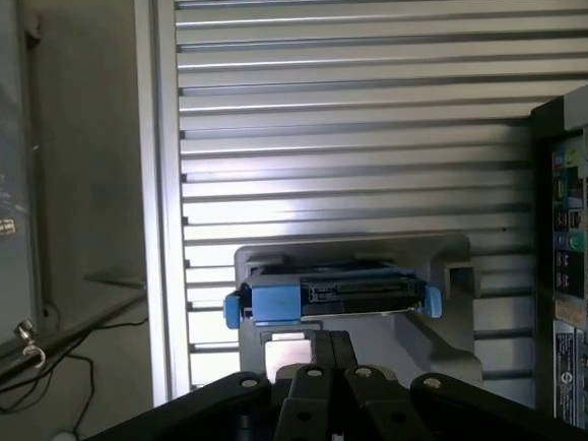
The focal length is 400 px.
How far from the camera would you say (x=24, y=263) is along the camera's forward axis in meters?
1.088

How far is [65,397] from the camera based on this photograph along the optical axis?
4.065 feet

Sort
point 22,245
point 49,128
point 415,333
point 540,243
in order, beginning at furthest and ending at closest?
point 49,128
point 22,245
point 540,243
point 415,333

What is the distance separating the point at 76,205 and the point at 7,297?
0.309 m

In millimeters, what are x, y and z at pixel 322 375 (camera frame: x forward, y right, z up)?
(107, 8, -42)

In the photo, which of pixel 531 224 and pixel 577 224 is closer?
pixel 577 224

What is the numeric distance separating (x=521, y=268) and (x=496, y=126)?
13.5 cm

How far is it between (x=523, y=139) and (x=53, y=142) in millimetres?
1288

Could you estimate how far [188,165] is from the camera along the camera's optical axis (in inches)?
14.67

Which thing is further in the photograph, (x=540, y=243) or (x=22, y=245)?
(x=22, y=245)

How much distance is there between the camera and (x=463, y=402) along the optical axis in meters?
0.091

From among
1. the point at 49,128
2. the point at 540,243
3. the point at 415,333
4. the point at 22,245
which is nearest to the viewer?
the point at 415,333

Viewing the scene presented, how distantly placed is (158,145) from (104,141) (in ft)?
3.150

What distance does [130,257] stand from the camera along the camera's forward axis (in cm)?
121.3

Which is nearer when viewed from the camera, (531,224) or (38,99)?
(531,224)

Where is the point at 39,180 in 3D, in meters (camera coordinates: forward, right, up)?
(1.221, -0.778, 0.122)

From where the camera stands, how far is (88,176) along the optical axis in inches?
47.86

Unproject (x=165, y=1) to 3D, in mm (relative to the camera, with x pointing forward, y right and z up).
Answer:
(372, -120, 204)

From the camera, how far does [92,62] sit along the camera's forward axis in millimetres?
1212

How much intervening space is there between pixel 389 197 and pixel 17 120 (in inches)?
44.66

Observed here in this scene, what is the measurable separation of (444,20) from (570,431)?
37.2cm

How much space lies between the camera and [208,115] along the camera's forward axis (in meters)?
0.372

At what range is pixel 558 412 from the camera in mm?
350
